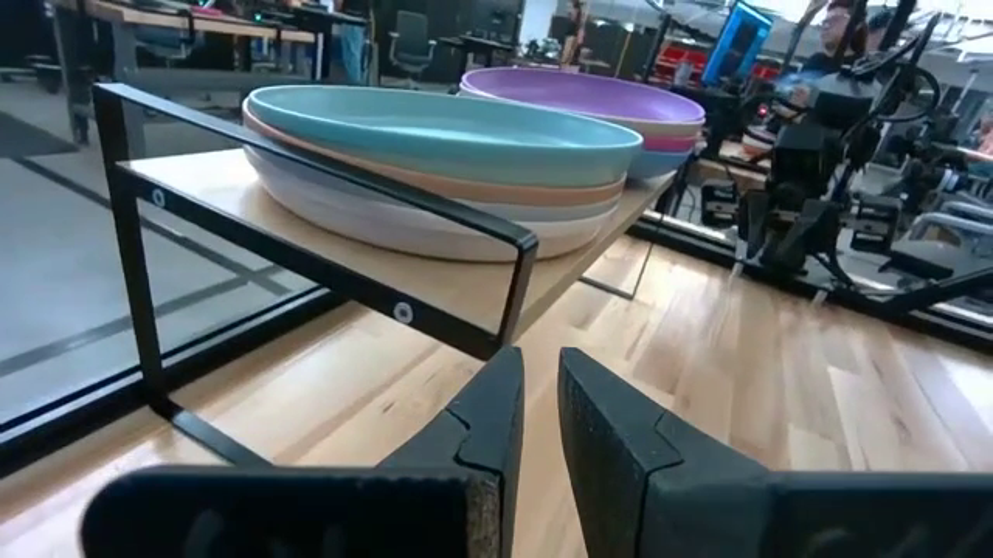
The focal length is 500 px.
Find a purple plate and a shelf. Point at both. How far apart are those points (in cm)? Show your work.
Purple plate: at (622, 101), depth ≈ 46.2 cm
Shelf: at (204, 185), depth ≈ 21.9 cm
Difference across the image ≈ 27.4 cm
Depth difference = 46.2 - 21.9 = 24.3 cm
Straight-line distance = sqrt(difference across the image^2 + depth difference^2) = sqrt(27.4^2 + 24.3^2) = 36.6 cm
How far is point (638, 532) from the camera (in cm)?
6.2
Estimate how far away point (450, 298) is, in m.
0.17
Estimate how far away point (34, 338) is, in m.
1.51
